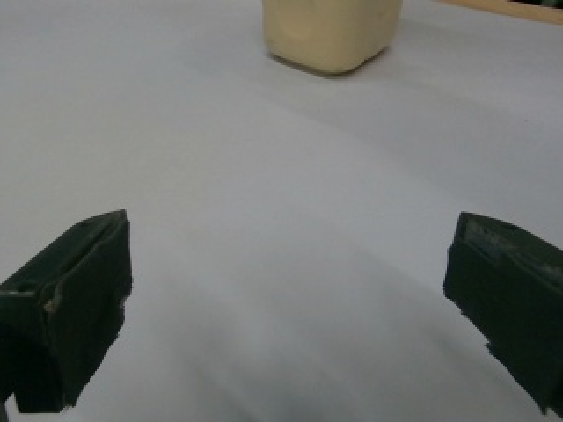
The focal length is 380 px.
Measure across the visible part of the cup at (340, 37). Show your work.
True size: about 9.4 cm
Edge pixels: (264, 37), (393, 37)
Size in the image = 393 - 264 = 129 px
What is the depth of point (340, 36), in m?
0.248
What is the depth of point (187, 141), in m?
0.234
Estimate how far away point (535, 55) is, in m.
0.277
